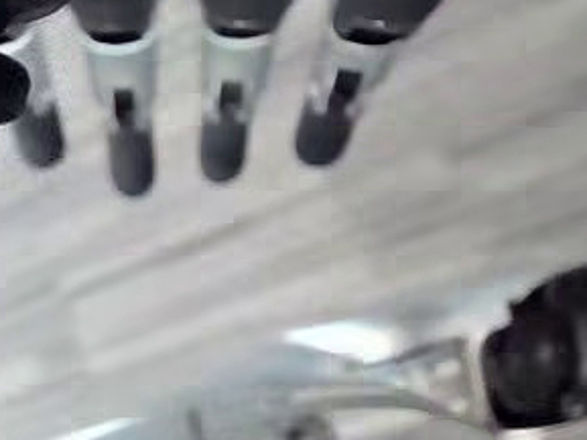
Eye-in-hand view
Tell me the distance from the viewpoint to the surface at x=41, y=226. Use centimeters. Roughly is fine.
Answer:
61
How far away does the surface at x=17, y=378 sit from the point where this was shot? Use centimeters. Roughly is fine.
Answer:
60
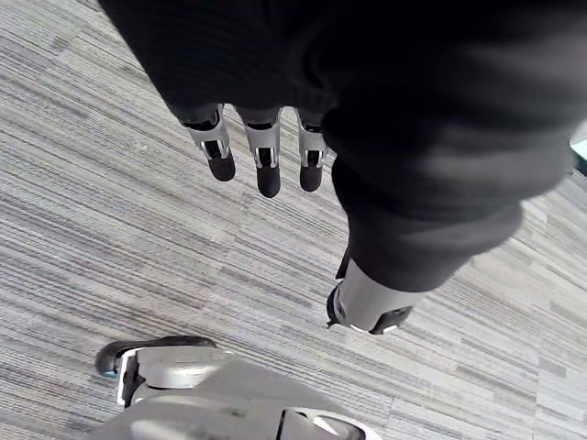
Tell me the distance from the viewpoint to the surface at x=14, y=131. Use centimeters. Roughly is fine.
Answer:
42
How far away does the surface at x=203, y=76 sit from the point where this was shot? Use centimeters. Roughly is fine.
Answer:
8
